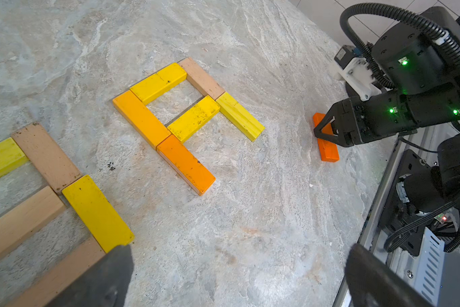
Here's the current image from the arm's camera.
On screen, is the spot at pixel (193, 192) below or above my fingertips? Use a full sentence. The spot at pixel (193, 192) appears above the fingertips in the photo.
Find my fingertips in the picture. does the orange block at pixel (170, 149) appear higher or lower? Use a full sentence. In the picture, the orange block at pixel (170, 149) appears higher than the fingertips.
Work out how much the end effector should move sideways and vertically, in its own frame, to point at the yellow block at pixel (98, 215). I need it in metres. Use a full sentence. The in-plane displacement from the gripper axis to the yellow block at pixel (98, 215) amounts to 0.153 m to the left and 0.108 m down.
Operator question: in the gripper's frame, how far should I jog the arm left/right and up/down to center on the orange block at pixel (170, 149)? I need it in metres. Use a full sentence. To center the orange block at pixel (170, 149) on the tool axis, the gripper moves 0.092 m to the left and 0.081 m down.
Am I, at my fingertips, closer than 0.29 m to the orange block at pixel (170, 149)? Yes
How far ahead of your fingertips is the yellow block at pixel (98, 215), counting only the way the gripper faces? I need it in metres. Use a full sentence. Counting only the direction the gripper points, the yellow block at pixel (98, 215) is ahead of the jaw tips by 0.116 m.
